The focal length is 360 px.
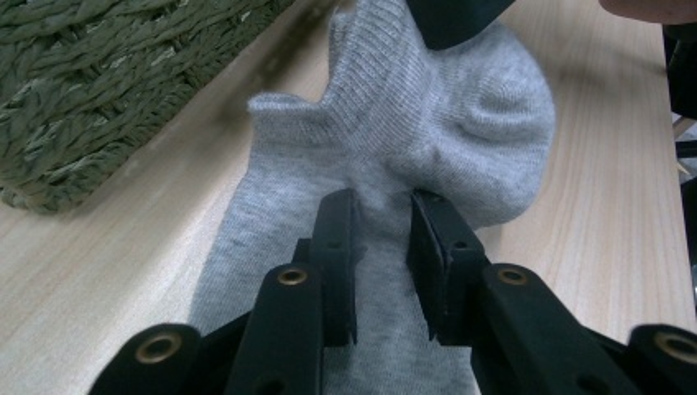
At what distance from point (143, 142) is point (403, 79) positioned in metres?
0.083

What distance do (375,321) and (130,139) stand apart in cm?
8.9

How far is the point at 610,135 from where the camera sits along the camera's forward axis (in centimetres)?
17.1

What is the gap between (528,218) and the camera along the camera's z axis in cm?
13.6

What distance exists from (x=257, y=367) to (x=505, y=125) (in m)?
0.076

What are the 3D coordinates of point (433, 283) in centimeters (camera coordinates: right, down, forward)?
(1.8, 1.8, 7.6)

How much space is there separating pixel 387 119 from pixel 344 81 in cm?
1.4

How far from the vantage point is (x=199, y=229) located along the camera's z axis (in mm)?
106

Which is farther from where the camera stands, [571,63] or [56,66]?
[571,63]

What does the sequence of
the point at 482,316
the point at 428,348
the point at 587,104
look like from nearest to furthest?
the point at 482,316 < the point at 428,348 < the point at 587,104

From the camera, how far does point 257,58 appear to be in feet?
0.471

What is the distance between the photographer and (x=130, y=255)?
9.8 centimetres

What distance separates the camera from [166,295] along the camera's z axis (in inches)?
3.75

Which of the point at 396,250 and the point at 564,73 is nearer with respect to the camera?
the point at 396,250

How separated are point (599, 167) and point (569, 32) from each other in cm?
10.2

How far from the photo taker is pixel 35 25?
0.069 m

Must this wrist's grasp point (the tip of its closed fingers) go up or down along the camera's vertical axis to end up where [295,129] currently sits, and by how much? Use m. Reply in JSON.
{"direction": "up", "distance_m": 0.024}

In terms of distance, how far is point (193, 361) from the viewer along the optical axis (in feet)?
0.171

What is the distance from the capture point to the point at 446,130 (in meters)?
0.090

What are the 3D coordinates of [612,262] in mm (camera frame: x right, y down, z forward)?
(101, 25, 134)

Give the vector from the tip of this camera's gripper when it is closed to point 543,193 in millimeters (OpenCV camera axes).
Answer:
(68, -8, 31)

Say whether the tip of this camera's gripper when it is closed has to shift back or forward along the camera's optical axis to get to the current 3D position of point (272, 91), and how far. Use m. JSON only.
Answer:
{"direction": "forward", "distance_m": 0.025}

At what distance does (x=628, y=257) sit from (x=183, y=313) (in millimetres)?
158

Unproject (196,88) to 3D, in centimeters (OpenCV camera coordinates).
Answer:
(-5.3, -3.8, 12.5)

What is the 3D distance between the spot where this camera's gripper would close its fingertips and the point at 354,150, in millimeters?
29

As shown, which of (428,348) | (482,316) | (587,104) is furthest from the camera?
(587,104)
